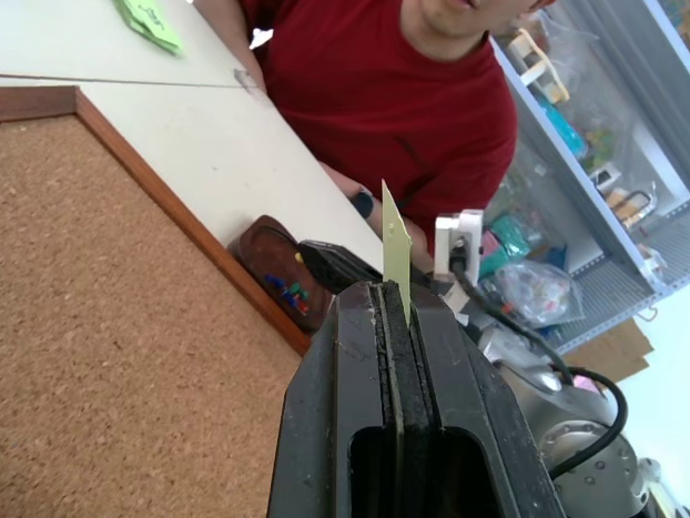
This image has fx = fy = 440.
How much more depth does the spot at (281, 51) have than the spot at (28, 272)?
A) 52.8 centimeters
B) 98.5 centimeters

A

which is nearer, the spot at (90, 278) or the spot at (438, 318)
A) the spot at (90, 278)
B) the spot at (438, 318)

B

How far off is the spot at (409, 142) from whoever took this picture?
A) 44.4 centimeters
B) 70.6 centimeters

B

